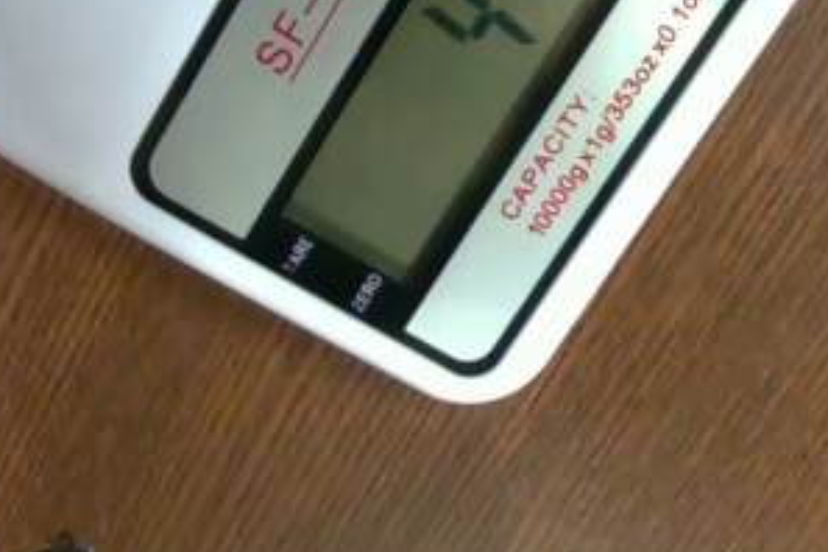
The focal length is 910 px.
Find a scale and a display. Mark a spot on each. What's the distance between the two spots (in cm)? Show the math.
Scale: at (352, 23), depth ≈ 11.5 cm
Display: at (500, 9), depth ≈ 11.7 cm
Gap across the image ≈ 1.9 cm
Depth gap = 11.7 − 11.5 = 0.2 cm
Total distance = √(gap across the image² + depth gap²) = √(1.9² + 0.2²) = 1.9 cm
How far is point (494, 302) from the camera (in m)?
0.127
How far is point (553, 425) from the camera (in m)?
0.150
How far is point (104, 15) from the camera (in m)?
0.111
